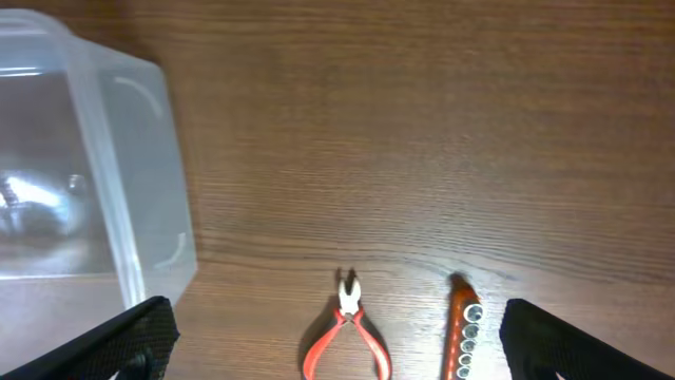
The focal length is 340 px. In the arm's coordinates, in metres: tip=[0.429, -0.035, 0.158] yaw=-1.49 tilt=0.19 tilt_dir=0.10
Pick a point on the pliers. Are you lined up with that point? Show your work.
Pliers: at (348, 312)
Where the gripper would land: (336, 183)
Gap right in the image ≈ 0.011 m
Gap up in the image ≈ -0.106 m
Image right, in the arm's axes = (cos(yaw), sin(yaw)) = (cos(-1.49), sin(-1.49)) = (0.081, -0.997)
Image up, in the arm's axes = (-sin(yaw), cos(yaw)) = (0.997, 0.081)
Move = gap right · image right + gap up · image up = 0.011 · (0.081, -0.997) + (-0.106) · (0.997, 0.081) = (-0.105, -0.020) m
New position = tip + move = (0.429, -0.035) + (-0.105, -0.020) = (0.324, -0.055) m
Length of the move = √((-0.105)² + (-0.020)²) = 0.107 m
Lined up (within 0.02 m)? 0.107 ≥ 0.02, so no
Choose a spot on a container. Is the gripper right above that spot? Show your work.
Container: at (97, 243)
Where the gripper would land: (336, 183)
Gap right in the image ≈ -0.192 m
Gap up in the image ≈ -0.053 m
Image right, in the arm's axes = (cos(yaw), sin(yaw)) = (cos(-1.49), sin(-1.49)) = (0.081, -0.997)
Image up, in the arm's axes = (-sin(yaw), cos(yaw)) = (0.997, 0.081)
Move = gap right · image right + gap up · image up = -0.192 · (0.081, -0.997) + (-0.053) · (0.997, 0.081) = (-0.068, 0.187) m
New position = tip + move = (0.429, -0.035) + (-0.068, 0.187) = (0.361, 0.152) m
Length of the move = √((-0.068)² + 0.187²) = 0.199 m
Lined up (within 0.02 m)? 0.199 ≥ 0.02, so no
